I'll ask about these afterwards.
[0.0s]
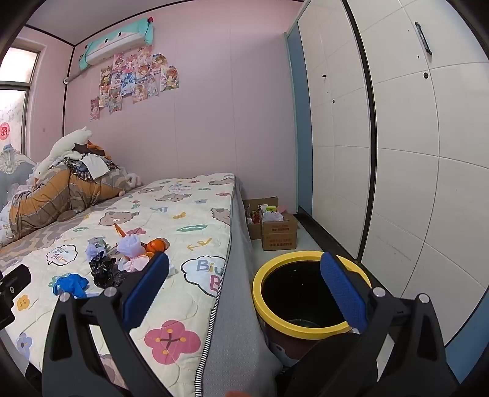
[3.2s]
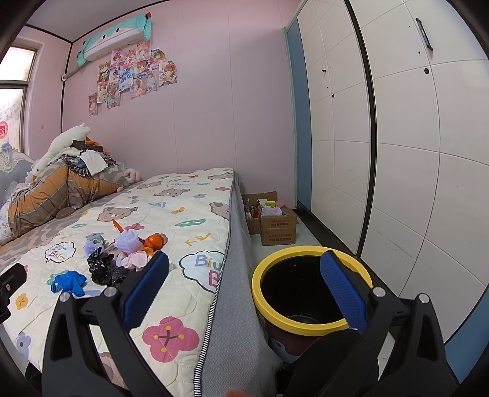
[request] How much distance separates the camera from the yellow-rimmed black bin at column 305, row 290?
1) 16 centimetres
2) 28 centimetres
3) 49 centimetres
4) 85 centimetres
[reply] 3)
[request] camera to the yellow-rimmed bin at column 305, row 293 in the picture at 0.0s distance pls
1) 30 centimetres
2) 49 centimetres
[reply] 2)
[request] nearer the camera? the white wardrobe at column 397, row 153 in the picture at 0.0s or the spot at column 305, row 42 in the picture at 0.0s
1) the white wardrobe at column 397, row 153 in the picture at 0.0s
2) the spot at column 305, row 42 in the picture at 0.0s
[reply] 1)
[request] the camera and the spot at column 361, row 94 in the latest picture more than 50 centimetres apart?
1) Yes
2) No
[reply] 1)
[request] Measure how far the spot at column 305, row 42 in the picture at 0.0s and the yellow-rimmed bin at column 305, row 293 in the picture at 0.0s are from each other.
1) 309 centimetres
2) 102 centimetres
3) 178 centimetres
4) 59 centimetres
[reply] 3)
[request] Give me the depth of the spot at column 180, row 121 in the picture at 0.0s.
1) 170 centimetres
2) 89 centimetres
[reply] 1)
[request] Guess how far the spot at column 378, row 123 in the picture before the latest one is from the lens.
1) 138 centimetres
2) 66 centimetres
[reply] 2)
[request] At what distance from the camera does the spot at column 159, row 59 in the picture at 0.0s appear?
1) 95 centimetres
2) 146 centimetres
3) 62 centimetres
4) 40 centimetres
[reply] 2)
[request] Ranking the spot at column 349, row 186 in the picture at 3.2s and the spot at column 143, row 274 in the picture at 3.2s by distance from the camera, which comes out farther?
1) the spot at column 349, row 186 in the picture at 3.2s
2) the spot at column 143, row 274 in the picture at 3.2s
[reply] 1)
